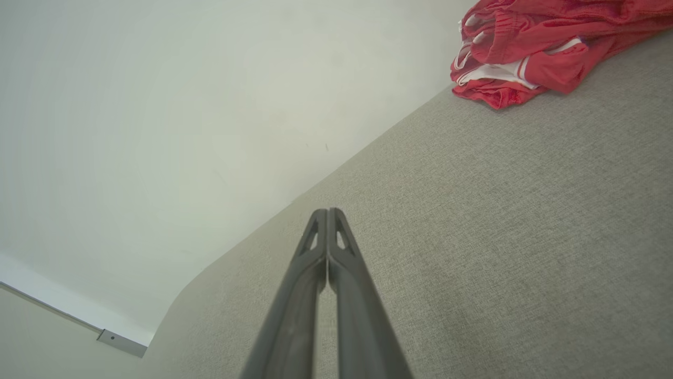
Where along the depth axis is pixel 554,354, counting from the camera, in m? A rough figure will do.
0.13 m.
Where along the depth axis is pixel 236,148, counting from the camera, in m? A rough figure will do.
0.63 m.
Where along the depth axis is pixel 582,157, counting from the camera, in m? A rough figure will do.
0.18 m.
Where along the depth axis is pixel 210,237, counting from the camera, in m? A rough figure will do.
0.79 m.
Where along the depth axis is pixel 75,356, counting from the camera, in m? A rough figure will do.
0.88 m.
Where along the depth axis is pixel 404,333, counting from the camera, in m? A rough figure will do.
0.19 m.
